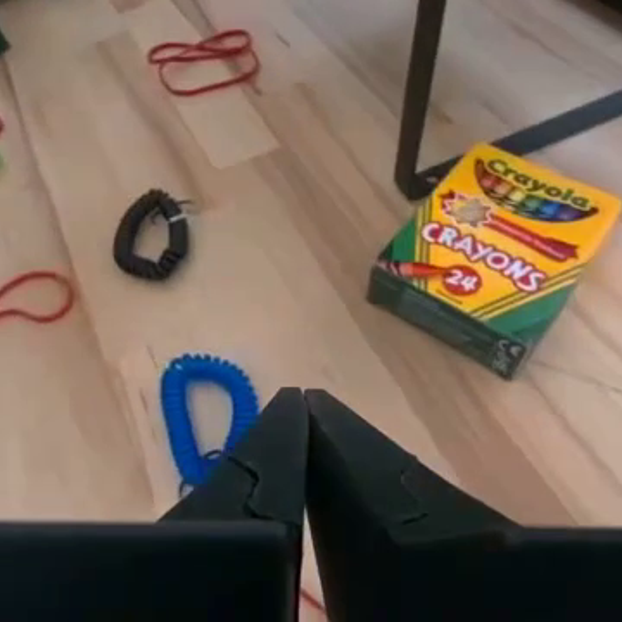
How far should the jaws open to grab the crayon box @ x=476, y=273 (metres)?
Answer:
0.072 m, roughly.
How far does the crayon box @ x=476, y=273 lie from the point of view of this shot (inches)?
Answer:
The depth is 9.1 in.
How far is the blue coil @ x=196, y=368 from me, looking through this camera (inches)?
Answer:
Its depth is about 9.7 in.
